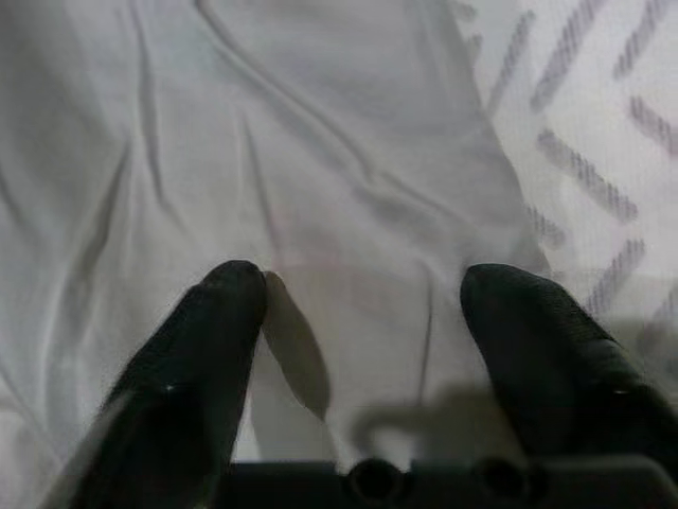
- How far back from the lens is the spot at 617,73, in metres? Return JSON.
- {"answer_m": 0.102}
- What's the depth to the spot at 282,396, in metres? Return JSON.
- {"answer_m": 0.113}
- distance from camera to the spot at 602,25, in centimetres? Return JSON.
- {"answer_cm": 10.2}
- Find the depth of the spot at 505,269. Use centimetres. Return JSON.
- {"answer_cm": 9.4}
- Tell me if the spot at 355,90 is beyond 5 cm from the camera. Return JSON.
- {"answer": true}
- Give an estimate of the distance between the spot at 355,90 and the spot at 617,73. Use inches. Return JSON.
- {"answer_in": 2.5}
